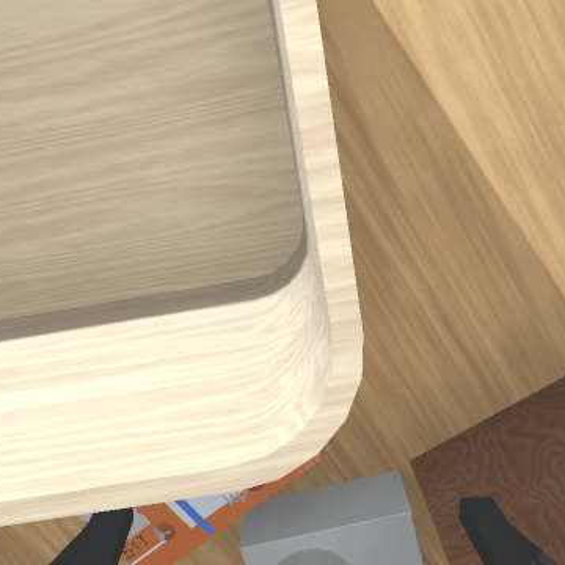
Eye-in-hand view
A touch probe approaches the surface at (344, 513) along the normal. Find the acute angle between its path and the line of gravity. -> 90°
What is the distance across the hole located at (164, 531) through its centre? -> 0.3 inches
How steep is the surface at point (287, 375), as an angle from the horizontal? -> 90°
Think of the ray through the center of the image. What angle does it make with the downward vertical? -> 16°
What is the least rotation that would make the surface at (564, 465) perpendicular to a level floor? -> 0°
